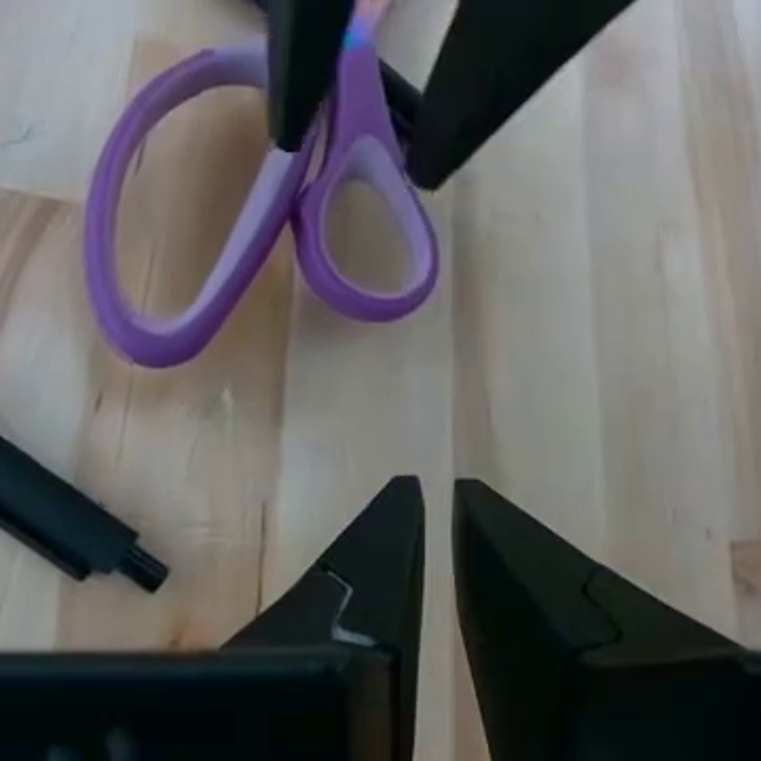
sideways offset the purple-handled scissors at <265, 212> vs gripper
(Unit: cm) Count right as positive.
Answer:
-3.4
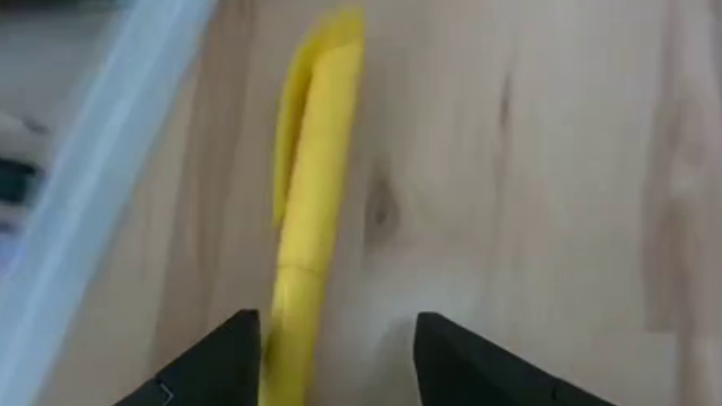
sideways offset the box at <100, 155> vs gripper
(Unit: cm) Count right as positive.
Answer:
-5.3
